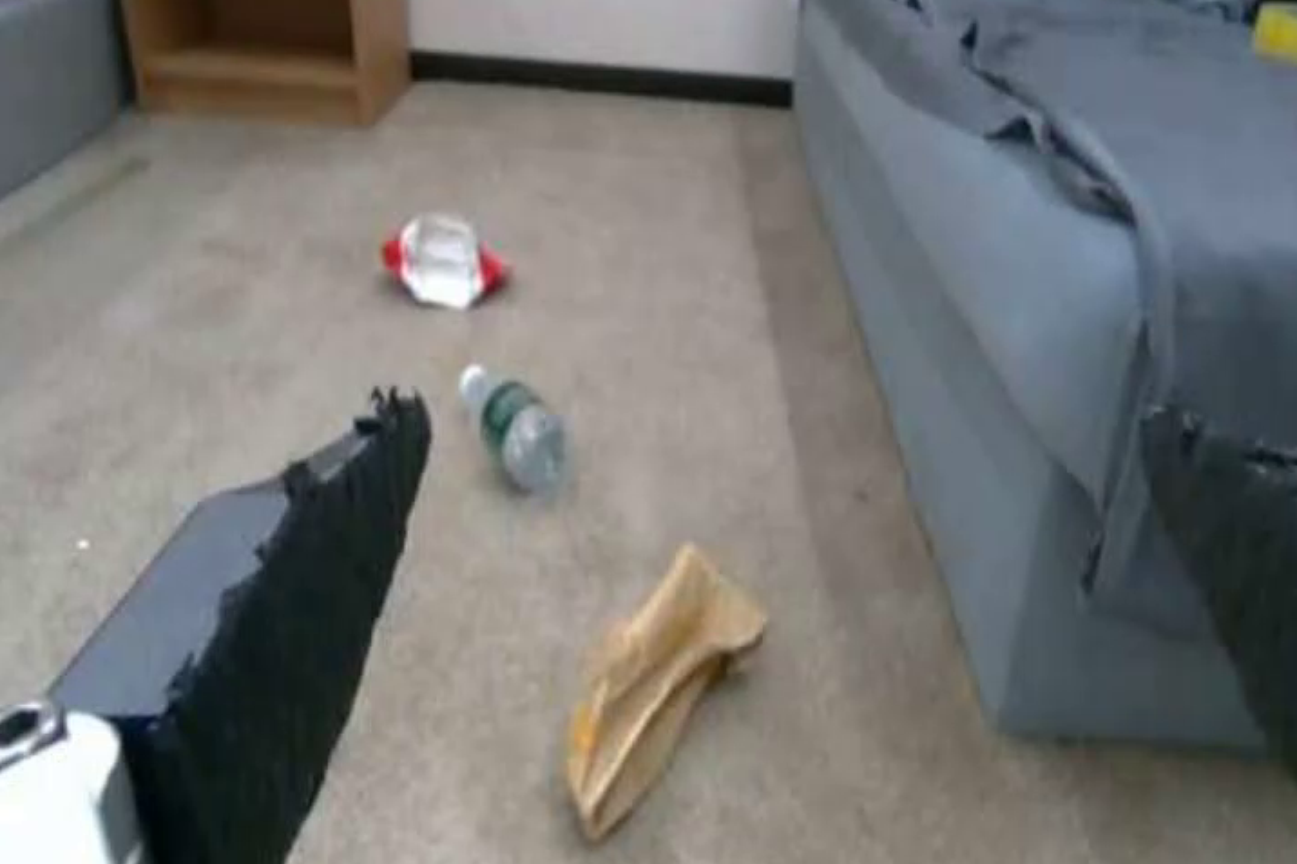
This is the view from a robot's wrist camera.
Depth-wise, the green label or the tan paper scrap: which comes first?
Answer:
tan paper scrap
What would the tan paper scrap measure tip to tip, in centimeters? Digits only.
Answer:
17.9
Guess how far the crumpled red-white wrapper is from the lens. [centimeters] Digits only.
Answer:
110.6
